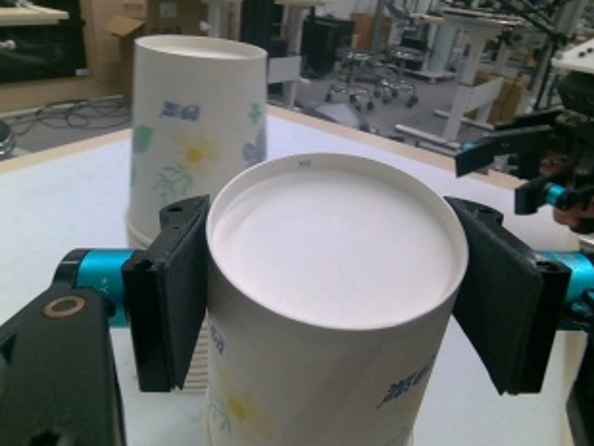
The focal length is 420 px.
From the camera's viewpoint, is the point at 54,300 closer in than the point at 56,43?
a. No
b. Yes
b
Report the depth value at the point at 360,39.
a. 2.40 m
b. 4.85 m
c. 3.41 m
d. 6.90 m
b
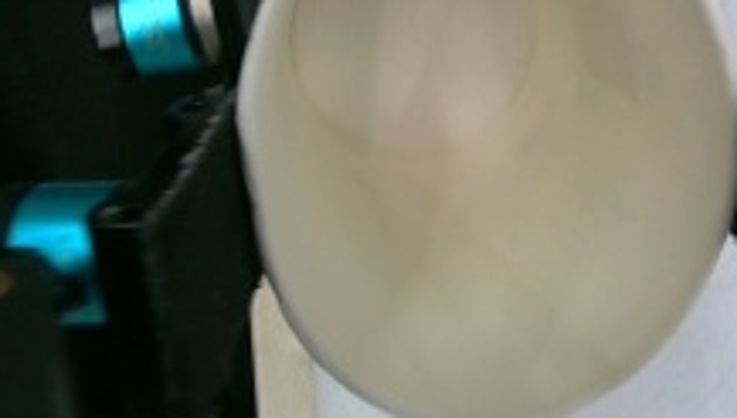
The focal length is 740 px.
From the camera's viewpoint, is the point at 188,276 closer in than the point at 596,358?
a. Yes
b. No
a
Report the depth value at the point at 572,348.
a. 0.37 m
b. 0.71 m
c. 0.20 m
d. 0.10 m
d
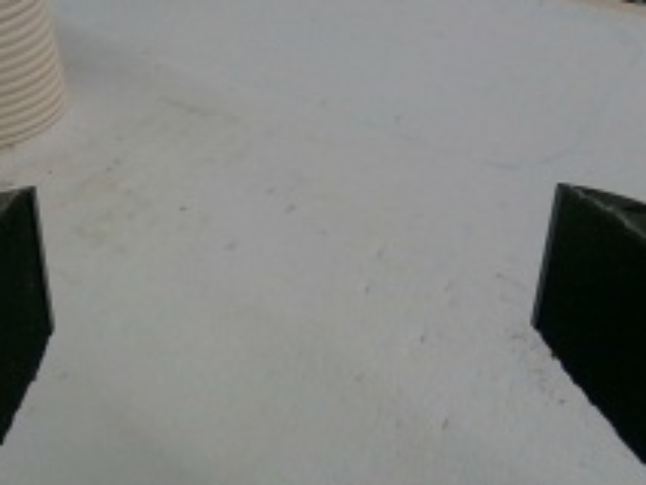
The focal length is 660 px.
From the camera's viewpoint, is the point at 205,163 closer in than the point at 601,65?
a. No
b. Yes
b
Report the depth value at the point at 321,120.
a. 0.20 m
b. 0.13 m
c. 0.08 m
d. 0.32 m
d
